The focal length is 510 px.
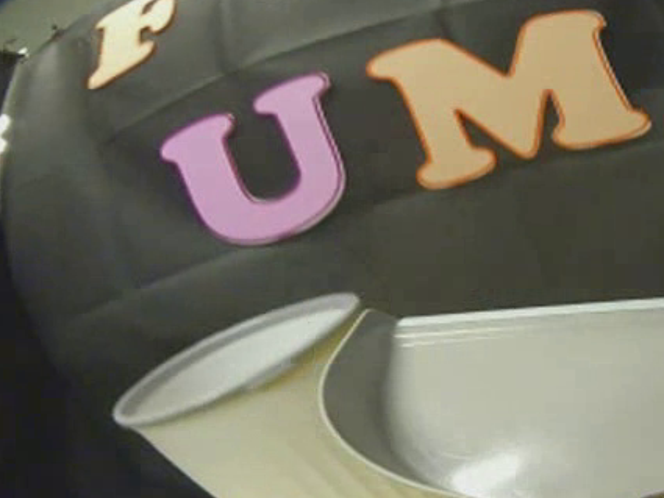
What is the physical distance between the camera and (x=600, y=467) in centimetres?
12.9

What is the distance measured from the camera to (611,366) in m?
0.158

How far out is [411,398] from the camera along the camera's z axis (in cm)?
18.9

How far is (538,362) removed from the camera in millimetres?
175

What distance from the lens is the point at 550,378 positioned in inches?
6.58

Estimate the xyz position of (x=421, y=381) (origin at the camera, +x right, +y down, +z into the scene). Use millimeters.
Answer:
(35, 61, 194)

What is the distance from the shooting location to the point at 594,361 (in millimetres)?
163

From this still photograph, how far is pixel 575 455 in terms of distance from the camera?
137mm

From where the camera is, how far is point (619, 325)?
0.556 feet

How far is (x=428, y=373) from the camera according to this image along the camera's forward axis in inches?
7.70

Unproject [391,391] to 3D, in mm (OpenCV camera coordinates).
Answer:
(22, 66, 196)
